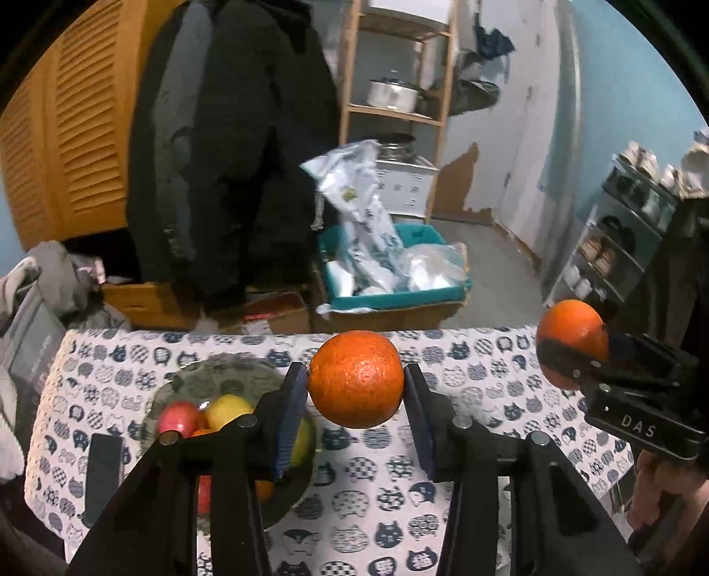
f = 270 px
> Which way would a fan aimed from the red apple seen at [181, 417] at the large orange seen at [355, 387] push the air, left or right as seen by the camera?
right
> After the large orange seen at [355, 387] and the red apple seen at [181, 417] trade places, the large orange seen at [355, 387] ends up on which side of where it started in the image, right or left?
left
